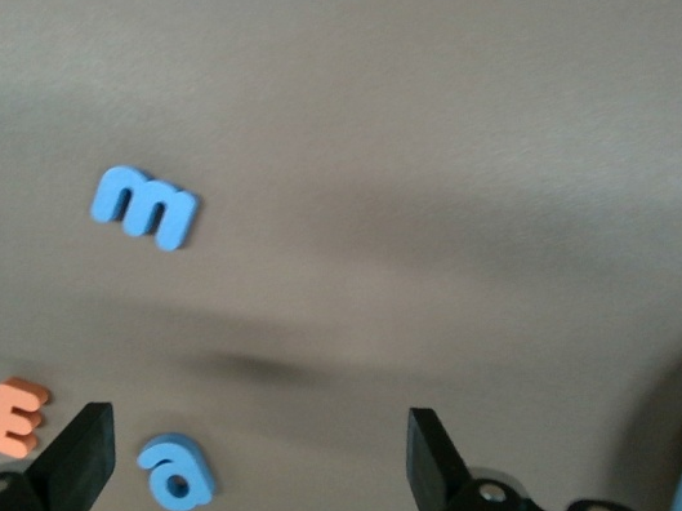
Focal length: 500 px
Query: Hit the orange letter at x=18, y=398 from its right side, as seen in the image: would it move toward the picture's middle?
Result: No.
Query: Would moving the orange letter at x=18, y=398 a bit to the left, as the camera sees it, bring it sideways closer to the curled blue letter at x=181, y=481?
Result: No.
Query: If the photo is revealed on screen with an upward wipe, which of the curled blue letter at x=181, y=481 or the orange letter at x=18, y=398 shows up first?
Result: The curled blue letter.
